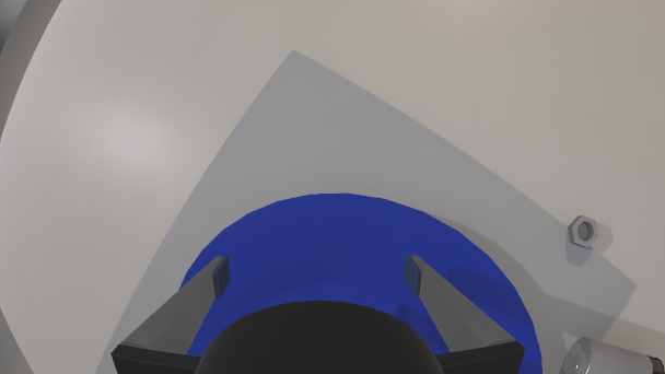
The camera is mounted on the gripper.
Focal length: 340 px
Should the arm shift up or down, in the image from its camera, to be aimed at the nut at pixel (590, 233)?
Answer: Shift up.
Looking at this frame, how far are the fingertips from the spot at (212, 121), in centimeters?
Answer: The spot at (212, 121) is 15.1 cm away.
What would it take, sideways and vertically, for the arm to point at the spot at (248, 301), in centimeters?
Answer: Translate 4.5 cm left and 4.1 cm down.
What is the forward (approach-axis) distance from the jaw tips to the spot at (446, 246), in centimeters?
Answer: The spot at (446, 246): 0.7 cm.
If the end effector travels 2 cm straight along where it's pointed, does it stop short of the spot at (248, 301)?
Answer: yes
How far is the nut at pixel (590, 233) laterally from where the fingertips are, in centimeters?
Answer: Looks like 15.4 cm right.
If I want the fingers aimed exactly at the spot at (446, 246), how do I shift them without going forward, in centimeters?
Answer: Adjust 6.8 cm right and 0.7 cm up.
